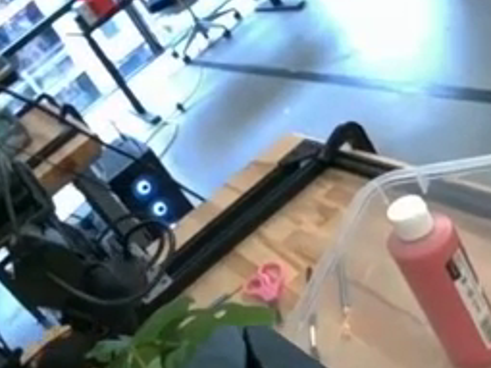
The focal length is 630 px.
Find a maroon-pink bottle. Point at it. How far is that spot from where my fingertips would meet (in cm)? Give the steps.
Where the fingertips would meet: at (253, 358), depth: about 10.9 cm
Maroon-pink bottle: at (424, 243), depth: about 45.5 cm
Ahead = object depth - fingertip depth = 45.5 - 10.9 = 34.6 cm
Right of the fingertips: about 15.9 cm
Down from the fingertips: about -2.4 cm
Straight-line distance = sqrt(ahead^2 + right^2 + down^2) = sqrt(34.6^2 + 15.9^2 + (-2.4)^2) = 38.2 cm
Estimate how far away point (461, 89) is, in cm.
260.1
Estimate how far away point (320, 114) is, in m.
3.148
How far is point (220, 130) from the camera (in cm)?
373.1
